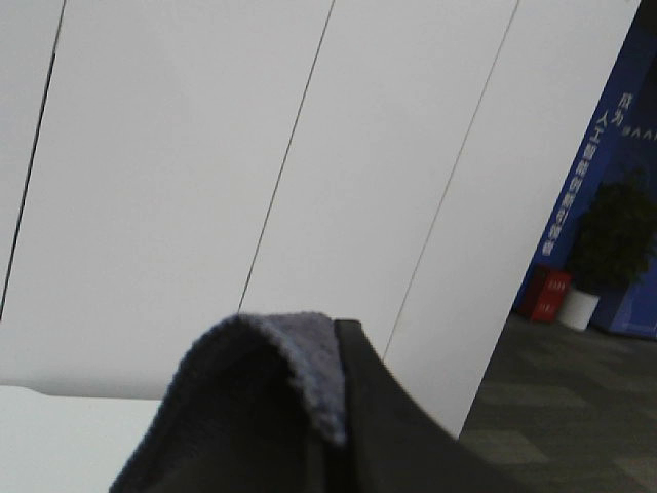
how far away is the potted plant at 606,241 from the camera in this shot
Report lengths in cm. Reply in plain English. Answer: In this image, the depth of the potted plant at 606,241 is roughly 498.2 centimeters.
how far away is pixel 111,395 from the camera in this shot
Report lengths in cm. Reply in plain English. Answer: In this image, the depth of pixel 111,395 is roughly 99.3 centimeters.
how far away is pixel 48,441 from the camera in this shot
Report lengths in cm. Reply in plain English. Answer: In this image, the depth of pixel 48,441 is roughly 80.8 centimeters.
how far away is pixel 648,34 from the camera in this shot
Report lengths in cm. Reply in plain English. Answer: In this image, the depth of pixel 648,34 is roughly 458.2 centimeters.
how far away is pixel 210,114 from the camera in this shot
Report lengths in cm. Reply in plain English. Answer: In this image, the depth of pixel 210,114 is roughly 88.7 centimeters.
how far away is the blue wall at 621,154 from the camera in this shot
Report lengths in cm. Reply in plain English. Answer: In this image, the depth of the blue wall at 621,154 is roughly 493.5 centimeters.
